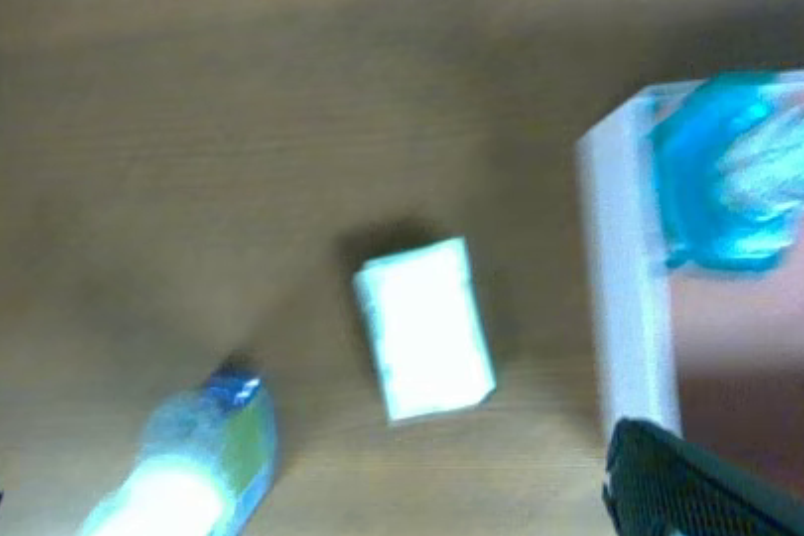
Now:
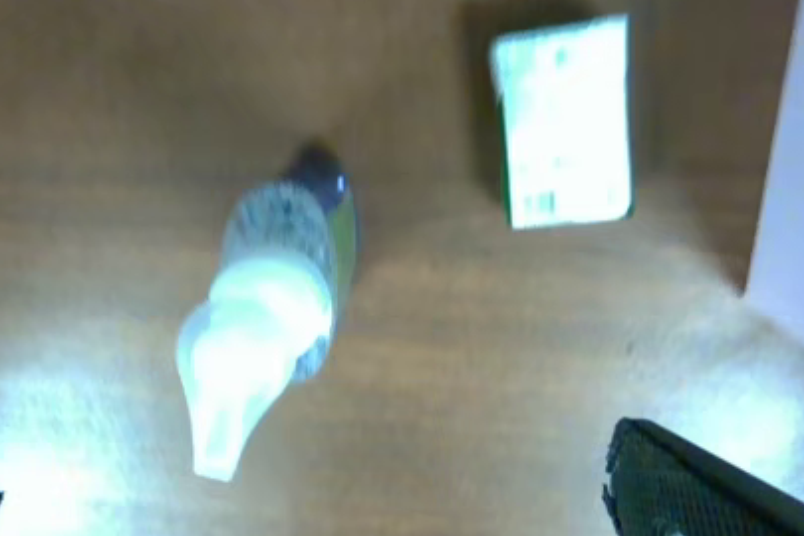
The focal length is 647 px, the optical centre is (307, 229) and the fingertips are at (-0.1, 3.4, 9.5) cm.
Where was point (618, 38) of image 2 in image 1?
[454, 258]
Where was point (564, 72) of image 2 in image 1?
[413, 289]
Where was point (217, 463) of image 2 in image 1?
out of view
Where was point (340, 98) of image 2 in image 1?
[250, 315]
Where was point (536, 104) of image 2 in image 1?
[395, 317]
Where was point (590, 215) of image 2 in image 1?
[452, 404]
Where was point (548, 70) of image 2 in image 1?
[400, 289]
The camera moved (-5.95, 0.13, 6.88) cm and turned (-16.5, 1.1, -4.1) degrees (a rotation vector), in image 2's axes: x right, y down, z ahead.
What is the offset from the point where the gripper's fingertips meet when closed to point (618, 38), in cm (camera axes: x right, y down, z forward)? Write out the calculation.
Match in image 1: (454, 258)
Lens distortion: small
Without the rotation = (454, 258) rotated by (16.5, -1.1, 4.1) degrees = (449, 79)
Parallax in x = 449 - 618 = -169 px
Pixels from centre = 449 - 307 = 142 px
Depth = (focal length * move right - pixels from centre * move ahead) / parallax = (647 * (-5.95) - 142 * 6.88) / (-169) = (-3849.65 - 976.96) / (-169) = -4826.61 / (-169) = 28.6 cm
Right of the camera ~ 13.9 cm
Down from the camera ~ -8.5 cm
From the fingertips = (right, down, depth) - fingertips = (13.9, -8.5, 28.6) - (-0.1, 3.4, 9.5) = (14.0, -11.9, 19.1) cm
Would closing now pinch that exact spot? no
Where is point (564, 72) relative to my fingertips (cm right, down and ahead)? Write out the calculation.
Match in image 1: (413, 289)
Lens distortion: small
Without the rotation = (413, 289) rotated by (16.5, -1.1, 4.1) degrees = (404, 108)
Parallax in x = 404 - 564 = -160 px
Pixels from centre = 404 - 307 = 97 px
Depth = (focal length * move right - pixels from centre * move ahead) / parallax = (647 * (-5.95) - 97 * 6.88) / (-160) = (-3849.65 - 667.36) / (-160) = -4517.01 / (-160) = 28.2 cm
Right of the camera = (x - centre x) * depth / focal length = (564 - 307) * 28.2 / 647 = 11.2 cm
Down from the camera = (y - centre y) * depth / focal length = (72 - 229) * 28.2 / 647 = -6.8 cm
From the fingertips = (right, down, depth) - fingertips = (11.2, -6.8, 28.2) - (-0.1, 3.4, 9.5) = (11.3, -10.2, 18.7) cm
Would closing now pinch that exact spot? no
